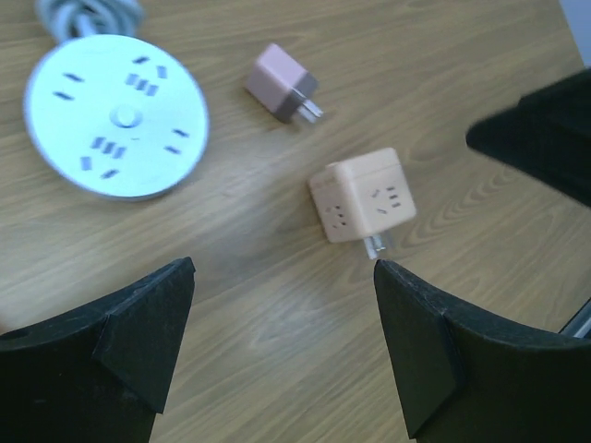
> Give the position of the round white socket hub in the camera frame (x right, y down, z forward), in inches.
(-4.3, -2.6, 8.5)
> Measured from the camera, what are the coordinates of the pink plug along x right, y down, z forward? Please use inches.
(-0.5, -4.0, 10.1)
